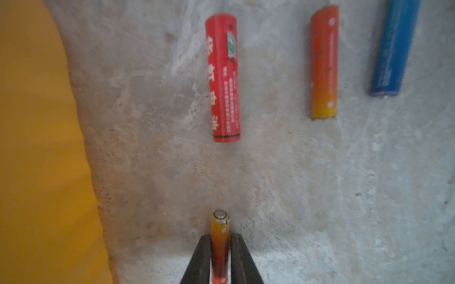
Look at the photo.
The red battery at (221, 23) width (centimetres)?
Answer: 1.3 cm.
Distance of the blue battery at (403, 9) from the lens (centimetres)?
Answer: 6.9 cm.
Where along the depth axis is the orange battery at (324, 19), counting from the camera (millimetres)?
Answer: 69 mm.
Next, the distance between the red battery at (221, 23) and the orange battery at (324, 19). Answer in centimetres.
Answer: 4.5 cm.
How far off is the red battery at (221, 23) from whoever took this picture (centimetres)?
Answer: 6.5 cm.
